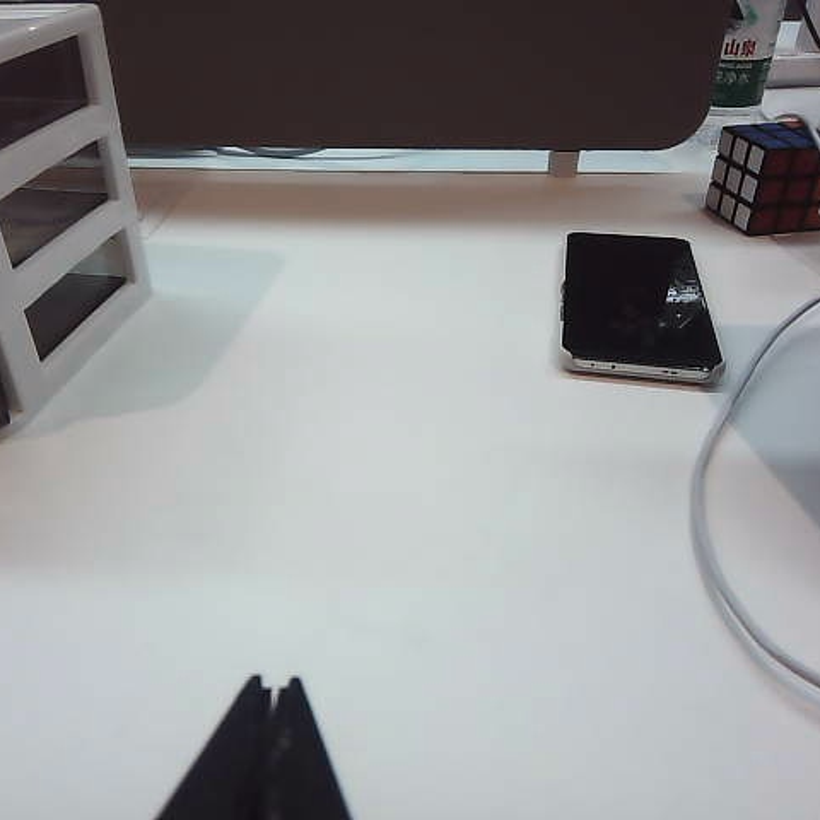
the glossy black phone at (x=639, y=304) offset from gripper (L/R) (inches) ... right by 6.4
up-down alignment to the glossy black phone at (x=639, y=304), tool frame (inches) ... down by 3.7
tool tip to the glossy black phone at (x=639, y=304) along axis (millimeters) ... 338
